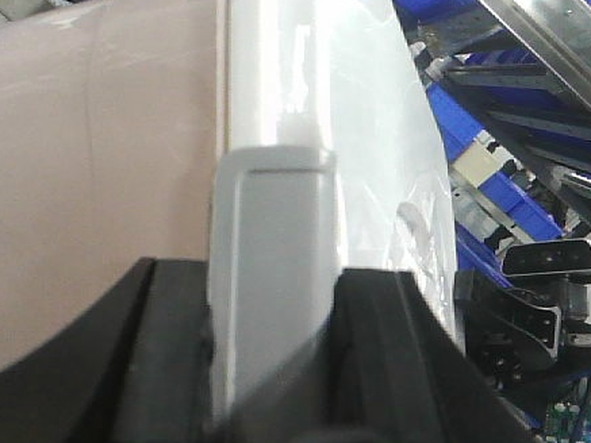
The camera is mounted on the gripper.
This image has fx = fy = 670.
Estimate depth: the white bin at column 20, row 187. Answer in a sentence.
The camera is separated from the white bin at column 20, row 187 by 0.148 m.
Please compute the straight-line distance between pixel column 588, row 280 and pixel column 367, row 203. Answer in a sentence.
Going straight from pixel column 588, row 280 to pixel column 367, row 203 covers 0.338 m.
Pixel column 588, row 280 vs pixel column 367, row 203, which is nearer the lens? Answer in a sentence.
Between pixel column 588, row 280 and pixel column 367, row 203, the one that comes first in depth is pixel column 367, row 203.
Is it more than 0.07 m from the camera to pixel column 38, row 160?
yes
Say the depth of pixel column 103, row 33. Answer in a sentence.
The camera is separated from pixel column 103, row 33 by 0.148 m.
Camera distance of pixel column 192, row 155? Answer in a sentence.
Pixel column 192, row 155 is at a depth of 0.133 m.
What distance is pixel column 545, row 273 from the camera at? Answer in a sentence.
The depth at pixel column 545, row 273 is 0.459 m.
